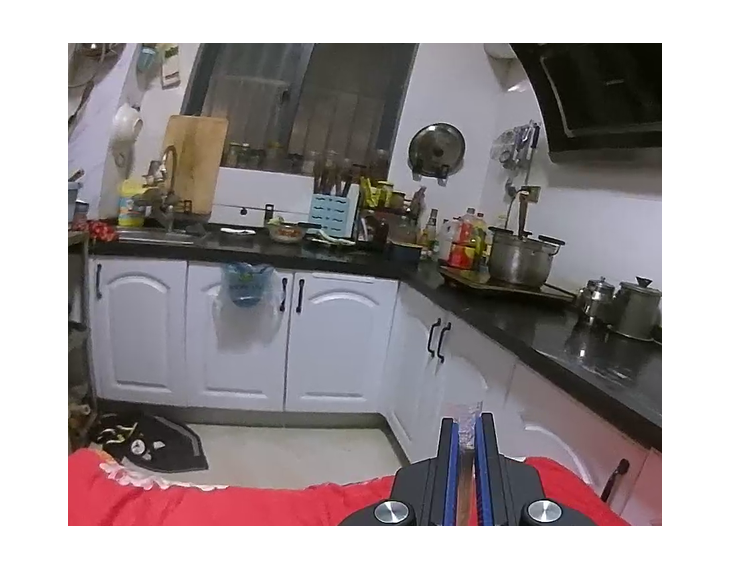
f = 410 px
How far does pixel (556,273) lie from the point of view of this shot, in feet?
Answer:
4.9 feet.
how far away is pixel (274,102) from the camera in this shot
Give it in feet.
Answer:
6.6 feet.
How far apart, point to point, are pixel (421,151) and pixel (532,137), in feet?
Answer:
1.9 feet.
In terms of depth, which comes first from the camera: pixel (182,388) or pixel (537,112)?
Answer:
Pixel (182,388).
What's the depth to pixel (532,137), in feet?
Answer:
5.7 feet.
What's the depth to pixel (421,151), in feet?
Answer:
6.7 feet.
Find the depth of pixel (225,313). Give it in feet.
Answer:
4.9 feet.
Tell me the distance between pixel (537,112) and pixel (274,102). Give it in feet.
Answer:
4.4 feet.
